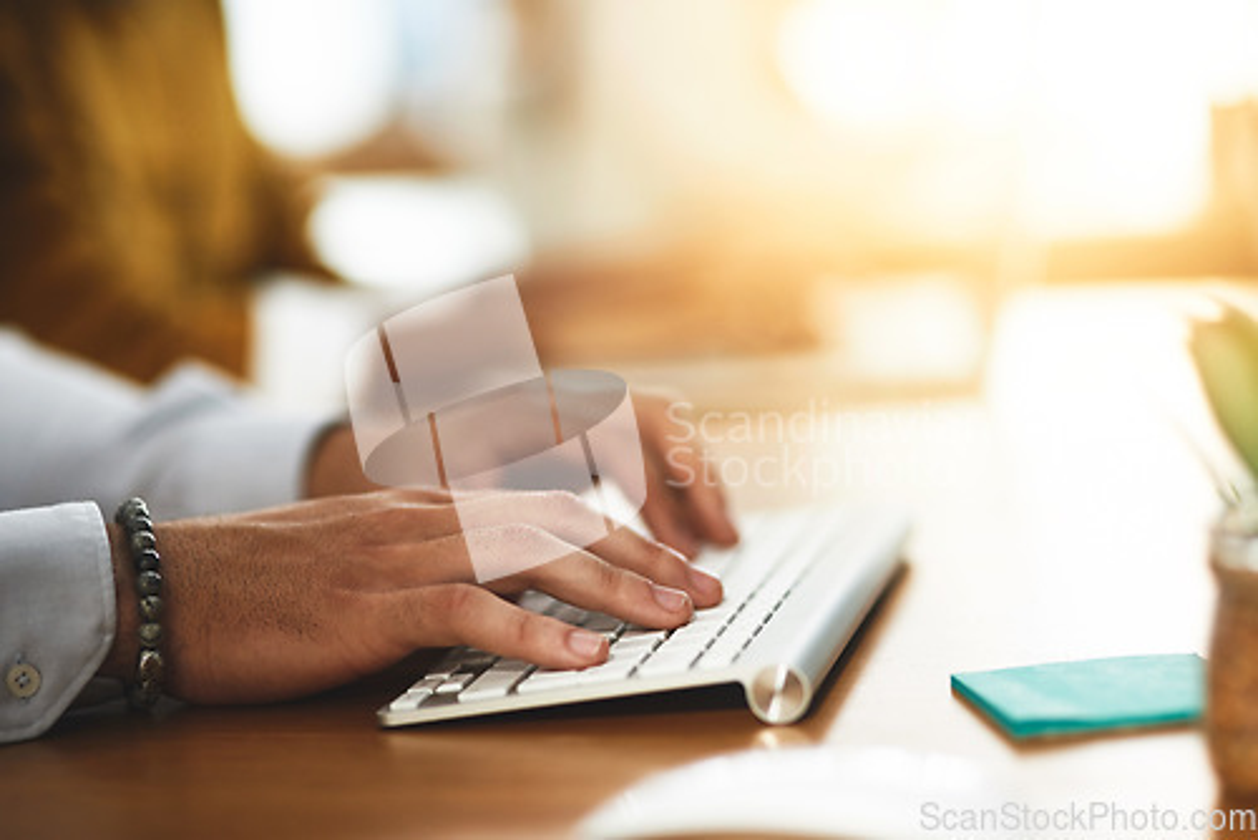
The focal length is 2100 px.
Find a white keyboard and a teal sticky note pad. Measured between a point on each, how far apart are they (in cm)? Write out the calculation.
White keyboard: at (720, 642), depth ~ 68.7 cm
Teal sticky note pad: at (1088, 695), depth ~ 64.9 cm
Offset across the image ~ 11.3 cm
Depth offset = 68.7 - 64.9 = 3.8 cm
Distance = sqrt(offset across the image**2 + depth offset**2) = sqrt(11.3**2 + 3.8**2) = 11.9 cm
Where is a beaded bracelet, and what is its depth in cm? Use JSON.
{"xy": [147, 602], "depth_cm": 71.8}
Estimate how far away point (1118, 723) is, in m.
0.630
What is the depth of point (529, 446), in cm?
90.4
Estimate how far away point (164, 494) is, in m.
1.024
